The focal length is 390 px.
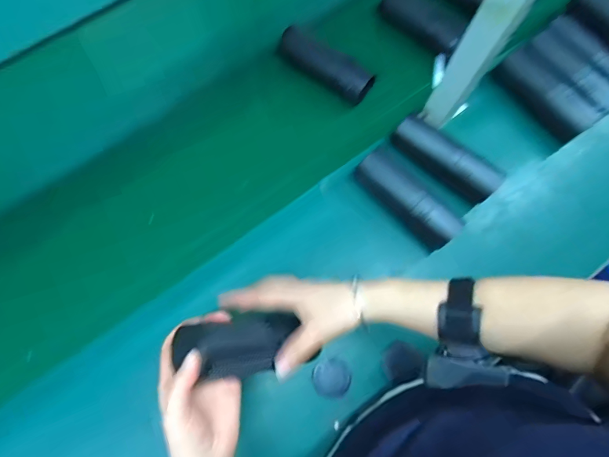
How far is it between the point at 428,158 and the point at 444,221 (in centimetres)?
10.0

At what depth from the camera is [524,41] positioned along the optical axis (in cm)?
62.1

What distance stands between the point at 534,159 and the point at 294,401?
546 millimetres

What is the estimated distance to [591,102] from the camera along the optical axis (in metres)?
0.60

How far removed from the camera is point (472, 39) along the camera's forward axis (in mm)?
484

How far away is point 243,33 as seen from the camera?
3.261ft

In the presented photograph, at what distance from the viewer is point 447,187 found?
0.58 m

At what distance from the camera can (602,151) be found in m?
0.63

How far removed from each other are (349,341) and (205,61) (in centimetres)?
82.2

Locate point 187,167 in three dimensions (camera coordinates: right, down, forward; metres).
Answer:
(-0.310, -0.161, 1.014)

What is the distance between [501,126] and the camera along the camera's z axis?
681mm

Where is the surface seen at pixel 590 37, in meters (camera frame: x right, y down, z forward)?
(0.454, -0.303, 0.644)

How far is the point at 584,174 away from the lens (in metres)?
0.62

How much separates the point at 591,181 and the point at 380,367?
44.0 centimetres

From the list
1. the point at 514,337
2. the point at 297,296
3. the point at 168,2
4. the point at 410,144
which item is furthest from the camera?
the point at 168,2

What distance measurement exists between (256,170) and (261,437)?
0.69 meters

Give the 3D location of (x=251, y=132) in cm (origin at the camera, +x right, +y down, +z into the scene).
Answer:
(-14.2, -25.5, 103.3)

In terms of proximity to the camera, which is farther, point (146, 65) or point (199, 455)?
point (146, 65)

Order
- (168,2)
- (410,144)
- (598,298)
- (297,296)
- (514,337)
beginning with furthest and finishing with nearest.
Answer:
(168,2), (410,144), (297,296), (514,337), (598,298)

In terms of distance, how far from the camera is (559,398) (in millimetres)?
414

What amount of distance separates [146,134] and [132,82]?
0.14 m

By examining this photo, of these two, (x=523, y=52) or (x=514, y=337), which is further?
(x=523, y=52)

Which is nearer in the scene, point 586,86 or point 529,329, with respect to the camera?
point 529,329
